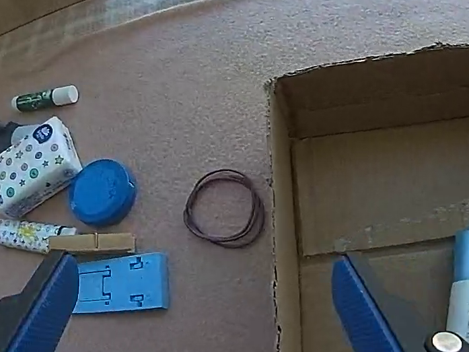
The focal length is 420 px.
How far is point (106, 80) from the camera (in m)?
0.355
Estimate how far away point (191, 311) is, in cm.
23.9
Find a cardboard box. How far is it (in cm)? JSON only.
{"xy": [401, 151], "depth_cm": 24.1}
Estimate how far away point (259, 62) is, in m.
0.313
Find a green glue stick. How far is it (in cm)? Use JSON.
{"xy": [53, 97], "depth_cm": 34.9}
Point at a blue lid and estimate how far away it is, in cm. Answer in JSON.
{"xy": [101, 194], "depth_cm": 28.5}
